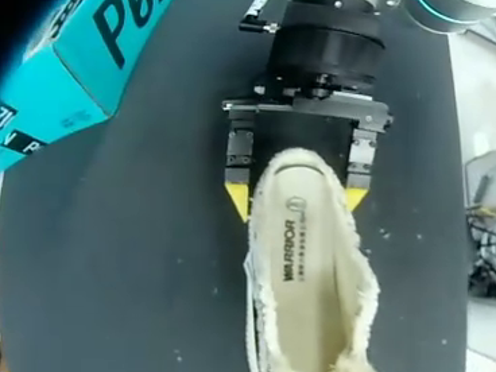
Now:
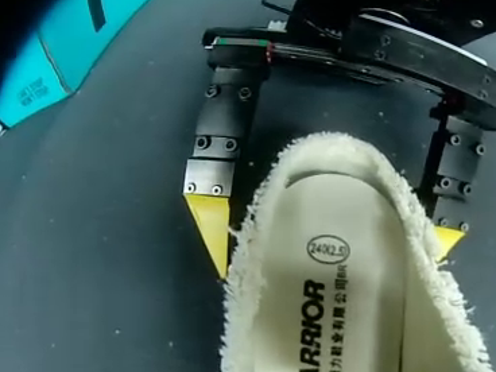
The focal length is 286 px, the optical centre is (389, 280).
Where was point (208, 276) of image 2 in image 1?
[236, 222]
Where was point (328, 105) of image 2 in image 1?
[295, 119]
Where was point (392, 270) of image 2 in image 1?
[326, 211]
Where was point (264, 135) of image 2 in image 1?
[259, 143]
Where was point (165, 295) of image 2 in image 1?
[210, 235]
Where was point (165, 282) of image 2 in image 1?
[210, 228]
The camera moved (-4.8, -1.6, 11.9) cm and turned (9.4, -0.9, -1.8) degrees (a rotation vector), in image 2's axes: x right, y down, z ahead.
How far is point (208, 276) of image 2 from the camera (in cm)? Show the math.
In image 1: (236, 222)
Lens distortion: too large to triangulate
Estimated depth ≈ 11.8 cm
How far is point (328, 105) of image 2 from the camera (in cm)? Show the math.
In image 1: (295, 119)
Lens distortion: too large to triangulate
Estimated depth ≈ 14.8 cm
